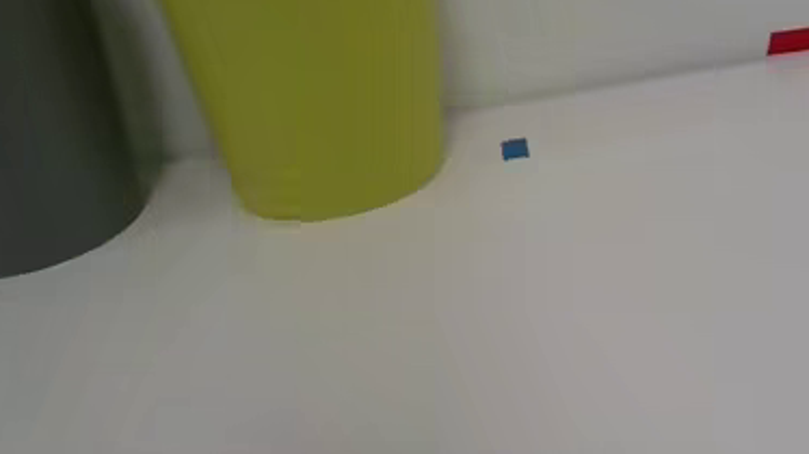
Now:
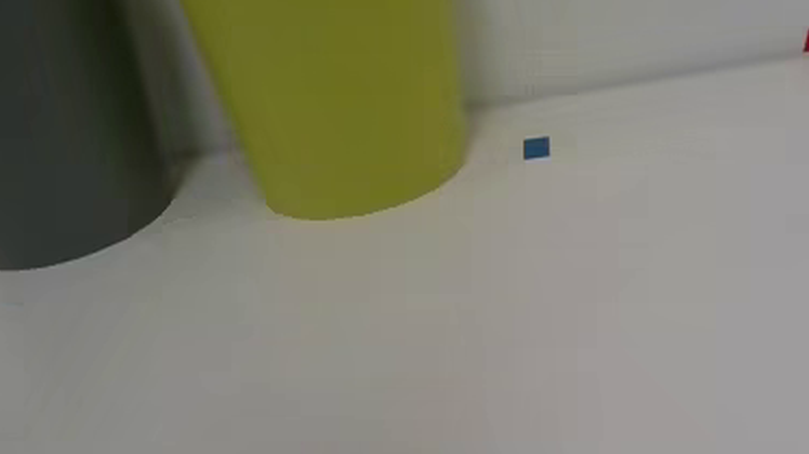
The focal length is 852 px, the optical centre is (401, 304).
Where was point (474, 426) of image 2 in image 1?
[477, 422]
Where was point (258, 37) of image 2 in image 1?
[239, 38]
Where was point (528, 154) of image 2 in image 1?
[507, 155]
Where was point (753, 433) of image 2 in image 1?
[758, 419]
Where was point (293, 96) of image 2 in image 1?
[274, 97]
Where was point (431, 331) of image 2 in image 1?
[424, 330]
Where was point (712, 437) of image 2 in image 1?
[717, 425]
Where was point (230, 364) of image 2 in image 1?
[219, 367]
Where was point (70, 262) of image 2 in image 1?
[42, 270]
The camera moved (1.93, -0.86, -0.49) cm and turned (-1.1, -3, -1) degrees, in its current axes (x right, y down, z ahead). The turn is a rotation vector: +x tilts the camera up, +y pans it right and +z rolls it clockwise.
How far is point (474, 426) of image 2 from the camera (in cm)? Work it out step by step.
Same point in image 1: (477, 422)
Lens distortion: small
With the camera's turn undone = (477, 422) rotated by (1.1, 3, 1) degrees = (520, 408)
Parallax in x = 520 - 474 = 46 px
Pixels from centre = 520 - 401 = 119 px
Depth = (focal length * move right - pixels from centre * move ahead) / parallax = (852 * 1.93 - 119 * (-0.49)) / 46 = (1644.36 - (-58.31)) / 46 = 1702.67 / 46 = 37.0 cm
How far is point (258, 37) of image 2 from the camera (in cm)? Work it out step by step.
Same point in image 1: (239, 38)
Lens distortion: small
With the camera's turn undone = (239, 38) rotated by (1.1, 3, 1) degrees = (289, 20)
Parallax in x = 289 - 258 = 31 px
Pixels from centre = 289 - 401 = -112 px
Depth = (focal length * move right - pixels from centre * move ahead) / parallax = (852 * 1.93 - (-112) * (-0.49)) / 31 = (1644.36 - 54.88) / 31 = 1589.48 / 31 = 51.3 cm
